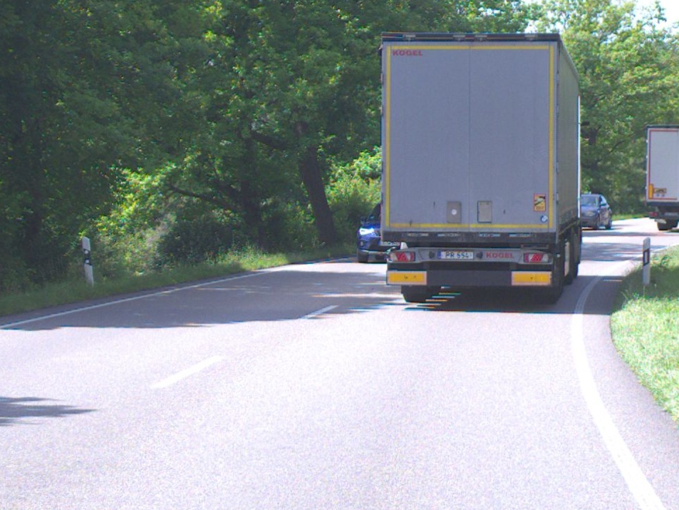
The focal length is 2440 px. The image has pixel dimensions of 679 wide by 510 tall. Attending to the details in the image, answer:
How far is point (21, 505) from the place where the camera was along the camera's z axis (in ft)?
41.2

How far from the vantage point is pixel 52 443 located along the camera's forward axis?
626 inches

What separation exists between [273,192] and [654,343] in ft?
133

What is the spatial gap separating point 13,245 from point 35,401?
27.9 metres

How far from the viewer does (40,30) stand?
130ft

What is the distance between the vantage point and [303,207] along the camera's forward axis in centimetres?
6744

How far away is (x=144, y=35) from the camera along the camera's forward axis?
159ft

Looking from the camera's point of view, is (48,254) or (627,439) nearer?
(627,439)

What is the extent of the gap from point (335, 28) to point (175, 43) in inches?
607

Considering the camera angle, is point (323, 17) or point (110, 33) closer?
point (110, 33)

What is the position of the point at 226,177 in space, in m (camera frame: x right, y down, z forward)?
(-3.09, -2.11, 66.58)

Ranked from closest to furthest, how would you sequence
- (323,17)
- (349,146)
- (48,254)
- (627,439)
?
1. (627,439)
2. (48,254)
3. (323,17)
4. (349,146)

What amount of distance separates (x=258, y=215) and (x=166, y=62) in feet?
68.3

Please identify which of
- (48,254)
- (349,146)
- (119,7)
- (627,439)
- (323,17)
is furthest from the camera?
(349,146)

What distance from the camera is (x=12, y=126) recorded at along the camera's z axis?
4343 cm

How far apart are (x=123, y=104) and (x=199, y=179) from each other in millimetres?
19588

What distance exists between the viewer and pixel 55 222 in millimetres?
49813

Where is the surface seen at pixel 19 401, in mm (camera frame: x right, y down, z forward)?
(-2500, 1135, 19121)

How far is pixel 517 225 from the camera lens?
1343 inches

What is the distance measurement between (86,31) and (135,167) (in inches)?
217

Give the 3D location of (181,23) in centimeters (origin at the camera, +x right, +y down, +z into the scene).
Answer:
(-298, -432, 4604)

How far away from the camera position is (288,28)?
61729 millimetres
